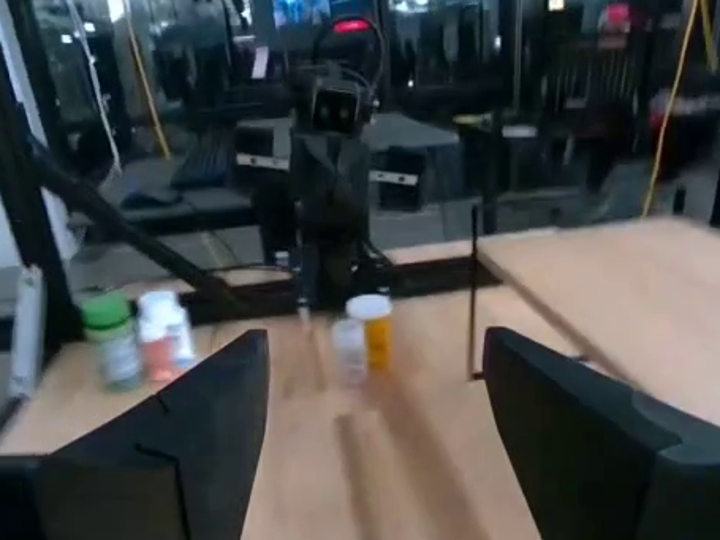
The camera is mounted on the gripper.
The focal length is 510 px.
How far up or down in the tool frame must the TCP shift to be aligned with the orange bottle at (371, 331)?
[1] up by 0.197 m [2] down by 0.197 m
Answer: 2
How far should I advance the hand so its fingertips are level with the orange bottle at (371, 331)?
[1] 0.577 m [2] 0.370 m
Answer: 2
